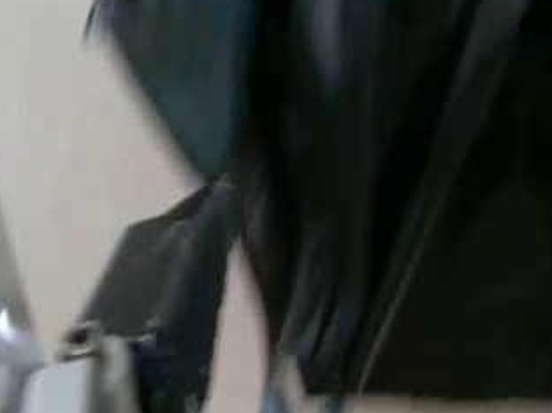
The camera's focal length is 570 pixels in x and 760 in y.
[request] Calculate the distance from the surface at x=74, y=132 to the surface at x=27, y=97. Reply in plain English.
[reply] Close to 6.3 centimeters.
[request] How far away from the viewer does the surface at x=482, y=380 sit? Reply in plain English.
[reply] Its depth is about 34.2 centimeters.
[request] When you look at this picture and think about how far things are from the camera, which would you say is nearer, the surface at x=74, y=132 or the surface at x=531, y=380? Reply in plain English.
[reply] Closer: the surface at x=531, y=380
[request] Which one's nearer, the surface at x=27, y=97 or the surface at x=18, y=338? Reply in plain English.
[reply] Closer: the surface at x=27, y=97
